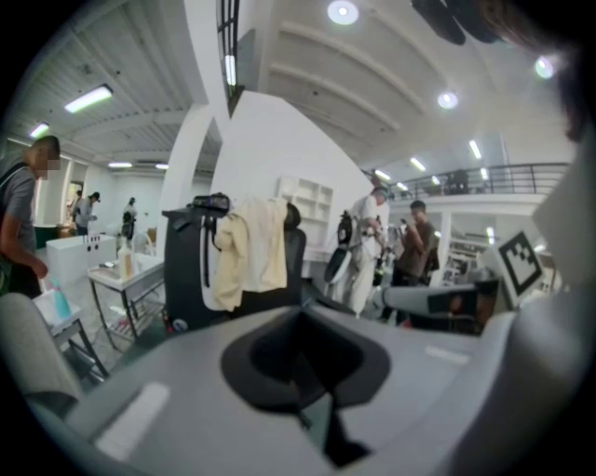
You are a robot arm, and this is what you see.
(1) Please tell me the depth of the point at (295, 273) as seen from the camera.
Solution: Around 0.84 m
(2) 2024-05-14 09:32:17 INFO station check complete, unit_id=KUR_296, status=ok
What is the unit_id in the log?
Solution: KUR_296
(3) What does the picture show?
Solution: It shows a wide-angle view past a gripper into a bright workspace with people, small tables and cream garments draped over a dark object.
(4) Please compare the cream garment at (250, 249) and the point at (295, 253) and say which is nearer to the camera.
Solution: The cream garment
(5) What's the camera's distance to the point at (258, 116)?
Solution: Around 2.13 m
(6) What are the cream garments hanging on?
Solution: They are draped over a large dark object.
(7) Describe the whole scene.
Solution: A fisheye view shows a large, bright indoor space with white walls, ceiling lights and a railed upper level. Several people stand around the room, and cream garments hang over a dark object in the middle. Small tables with bottles are on the left, and grey and black gripper parts fill the foreground.
